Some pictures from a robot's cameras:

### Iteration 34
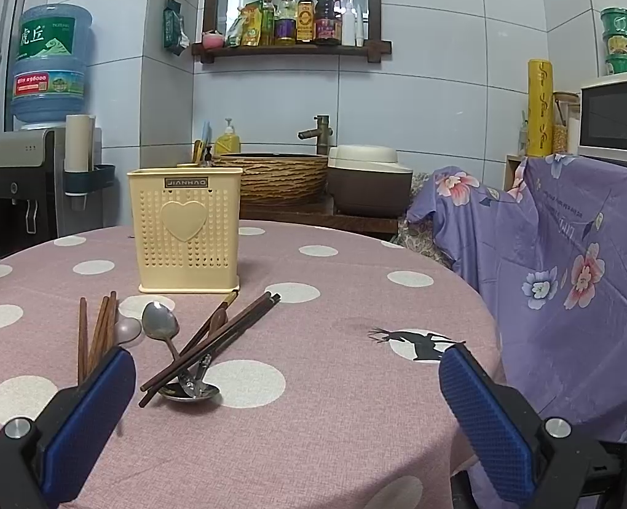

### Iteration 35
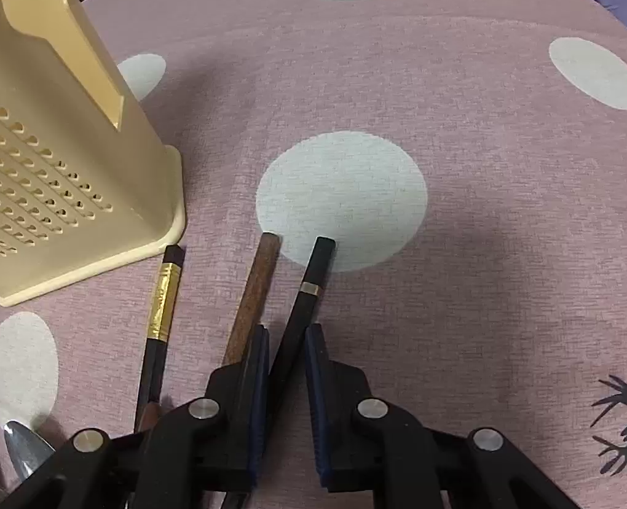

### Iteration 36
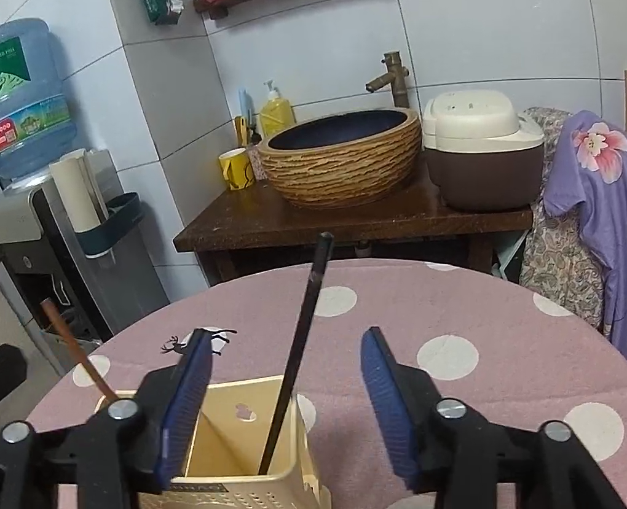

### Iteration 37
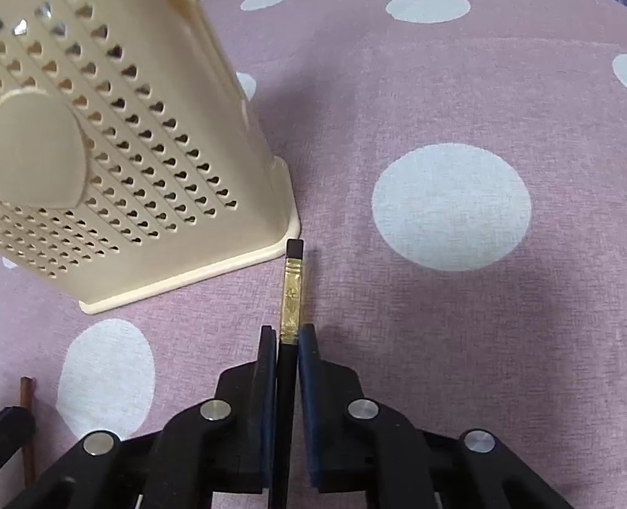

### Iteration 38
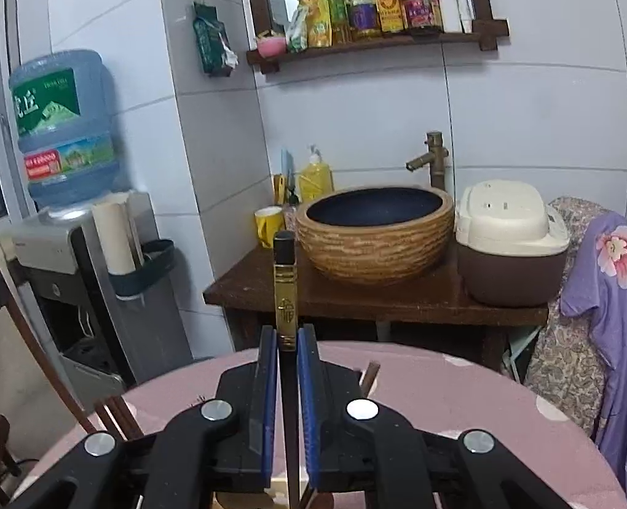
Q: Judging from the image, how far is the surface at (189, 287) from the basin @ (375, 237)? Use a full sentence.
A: In the real scene, the surface at (189, 287) and the basin @ (375, 237) are separated by 56.2 centimeters, point to point.
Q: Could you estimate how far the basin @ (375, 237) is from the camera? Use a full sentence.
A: As far as I can tell, the basin @ (375, 237) is 74.5 centimeters from the camera.
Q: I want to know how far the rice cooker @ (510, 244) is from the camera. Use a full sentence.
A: Along the camera's viewing axis, the rice cooker @ (510, 244) is 59.2 centimeters out.
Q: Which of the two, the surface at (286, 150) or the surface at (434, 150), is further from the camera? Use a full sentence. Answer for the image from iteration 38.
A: Looking at the surface at (286, 150) and the surface at (434, 150), the one further back is the surface at (286, 150).
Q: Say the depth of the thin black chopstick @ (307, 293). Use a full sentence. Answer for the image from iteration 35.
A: The thin black chopstick @ (307, 293) has a depth from the camera of 13.6 centimeters.
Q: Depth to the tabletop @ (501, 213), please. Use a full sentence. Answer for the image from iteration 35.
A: Measured from the camera, the tabletop @ (501, 213) is 14.0 centimeters away.
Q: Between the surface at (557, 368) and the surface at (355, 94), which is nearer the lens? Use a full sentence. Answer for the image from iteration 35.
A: Looking at the surface at (355, 94) and the surface at (557, 368), the camera sits closer to the surface at (557, 368).
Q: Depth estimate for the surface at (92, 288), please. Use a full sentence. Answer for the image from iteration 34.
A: Measured from the camera, the surface at (92, 288) is 45.2 centimeters away.
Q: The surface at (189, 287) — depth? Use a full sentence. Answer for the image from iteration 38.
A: The distance from the camera to the surface at (189, 287) is 102.5 centimeters.
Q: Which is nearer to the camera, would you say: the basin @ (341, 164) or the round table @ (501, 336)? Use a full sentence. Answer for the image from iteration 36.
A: Between the round table @ (501, 336) and the basin @ (341, 164), the nearer to the camera turns out to be the round table.
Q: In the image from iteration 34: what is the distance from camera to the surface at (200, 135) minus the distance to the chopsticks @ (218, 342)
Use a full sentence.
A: How much farther the surface at (200, 135) is than the chopsticks @ (218, 342) from the camera: 110.6 centimeters.
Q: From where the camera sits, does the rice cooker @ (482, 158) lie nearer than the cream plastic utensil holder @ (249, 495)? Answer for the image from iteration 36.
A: no
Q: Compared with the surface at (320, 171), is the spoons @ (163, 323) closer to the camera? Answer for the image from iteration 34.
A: yes
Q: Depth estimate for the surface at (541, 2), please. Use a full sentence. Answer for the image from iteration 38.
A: From where the picture was taken, the surface at (541, 2) is about 73.5 centimeters away.
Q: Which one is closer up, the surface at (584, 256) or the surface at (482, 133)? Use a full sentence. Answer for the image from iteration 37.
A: Depth-wise, of the surface at (584, 256) and the surface at (482, 133), the nearer is the surface at (584, 256).
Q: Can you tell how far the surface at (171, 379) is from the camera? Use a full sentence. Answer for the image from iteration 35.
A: Seen from the camera, the surface at (171, 379) lies at a depth of 13.4 centimeters.
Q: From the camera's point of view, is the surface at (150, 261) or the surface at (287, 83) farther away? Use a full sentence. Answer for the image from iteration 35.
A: From the camera's viewpoint, the farther of the surface at (287, 83) and the surface at (150, 261) is the surface at (287, 83).
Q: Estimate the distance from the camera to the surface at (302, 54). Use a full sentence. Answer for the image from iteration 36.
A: From where the picture was taken, the surface at (302, 54) is about 99.8 centimeters away.
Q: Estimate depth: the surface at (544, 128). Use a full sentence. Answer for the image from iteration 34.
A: As far as I can tell, the surface at (544, 128) is 108.6 centimeters from the camera.
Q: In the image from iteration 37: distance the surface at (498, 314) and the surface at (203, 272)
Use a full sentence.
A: The vector from the surface at (498, 314) to the surface at (203, 272) has a length of 12.7 centimeters.
